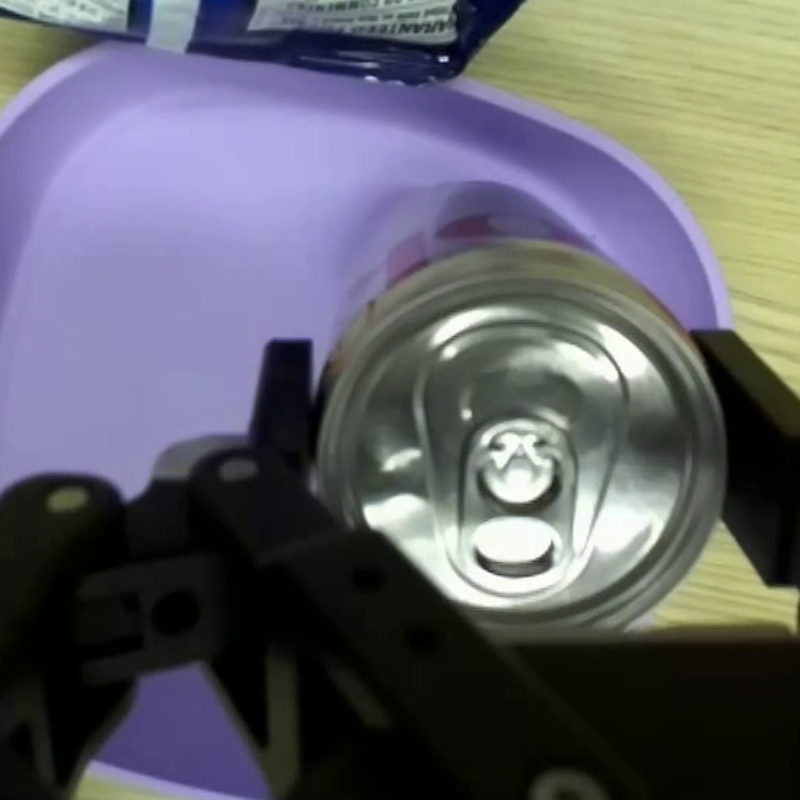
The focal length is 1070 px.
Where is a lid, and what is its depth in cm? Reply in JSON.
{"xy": [524, 419], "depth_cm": 14.8}
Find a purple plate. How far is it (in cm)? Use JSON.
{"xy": [181, 183], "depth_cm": 25.5}
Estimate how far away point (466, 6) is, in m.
0.206
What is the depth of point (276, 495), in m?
0.114
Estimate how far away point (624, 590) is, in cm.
14.9
